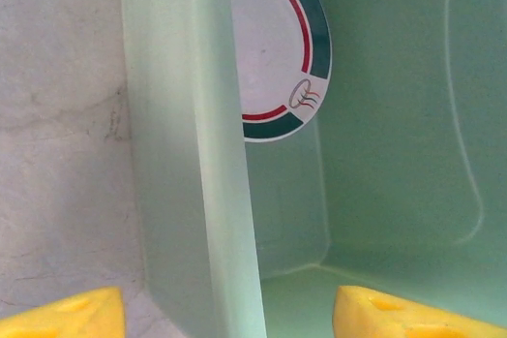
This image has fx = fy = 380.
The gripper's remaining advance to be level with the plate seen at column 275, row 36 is 29.1 cm.
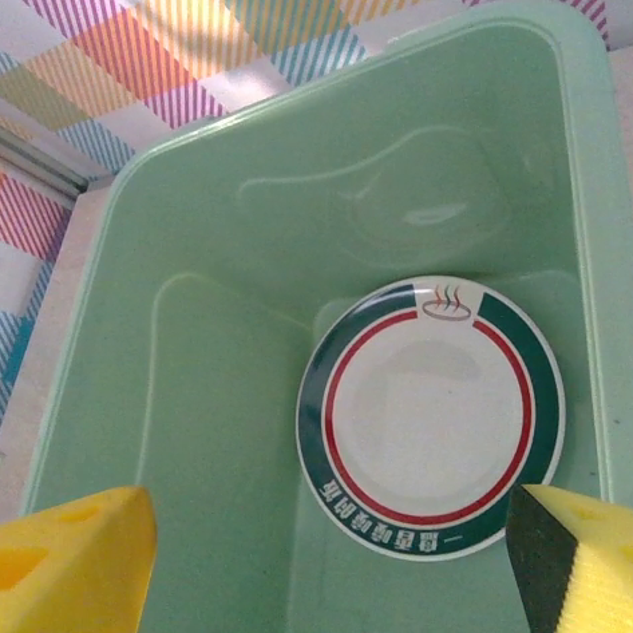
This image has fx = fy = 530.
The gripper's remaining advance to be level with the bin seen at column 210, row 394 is 19.6 cm.
